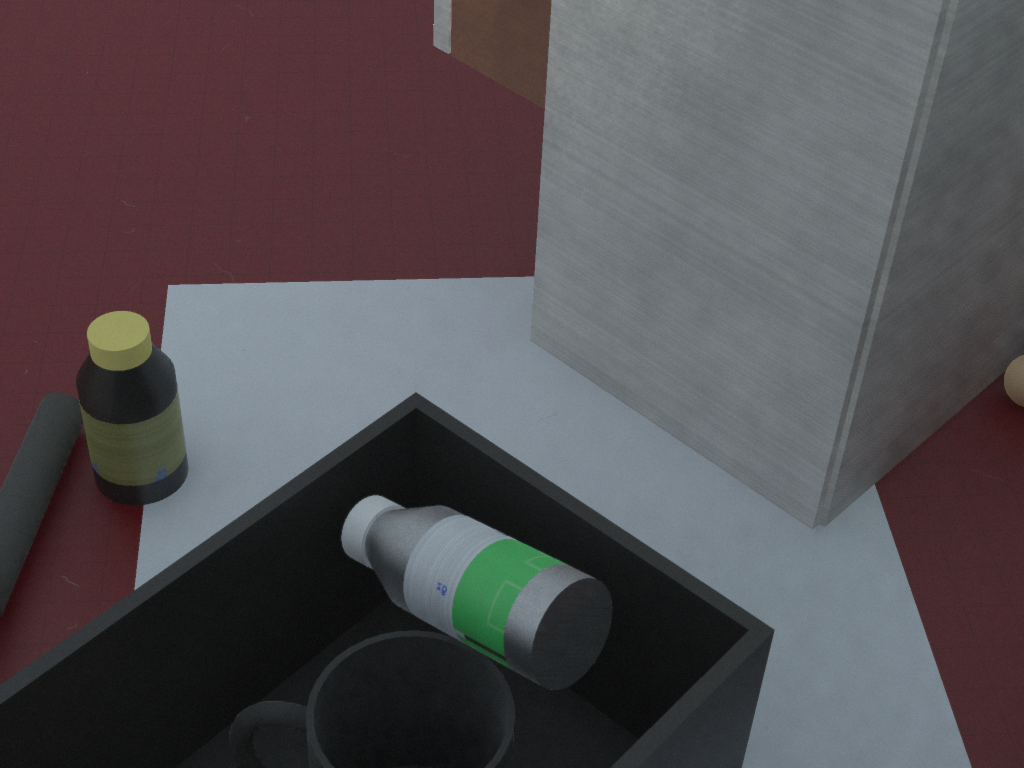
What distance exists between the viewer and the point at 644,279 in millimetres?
850

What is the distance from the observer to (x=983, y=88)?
0.704m

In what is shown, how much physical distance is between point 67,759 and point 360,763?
0.416ft

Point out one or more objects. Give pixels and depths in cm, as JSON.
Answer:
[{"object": "bottle", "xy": [131, 412], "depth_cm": 79.8}]

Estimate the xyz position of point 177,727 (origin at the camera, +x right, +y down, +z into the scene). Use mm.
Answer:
(-147, 151, 709)

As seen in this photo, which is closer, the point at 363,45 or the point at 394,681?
the point at 394,681

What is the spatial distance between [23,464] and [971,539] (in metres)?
0.495

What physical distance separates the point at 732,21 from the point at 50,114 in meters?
0.566

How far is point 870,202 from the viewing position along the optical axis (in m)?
0.714

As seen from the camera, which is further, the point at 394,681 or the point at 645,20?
the point at 645,20

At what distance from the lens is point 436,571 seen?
648mm

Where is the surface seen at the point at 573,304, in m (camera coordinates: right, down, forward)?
(0.034, -0.045, 0.904)

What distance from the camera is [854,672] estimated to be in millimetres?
782

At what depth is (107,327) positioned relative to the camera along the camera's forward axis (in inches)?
31.28

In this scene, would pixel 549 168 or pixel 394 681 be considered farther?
pixel 549 168

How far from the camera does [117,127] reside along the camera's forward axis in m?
1.097

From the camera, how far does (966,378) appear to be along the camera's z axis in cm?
90.0

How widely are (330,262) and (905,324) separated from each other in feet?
1.230
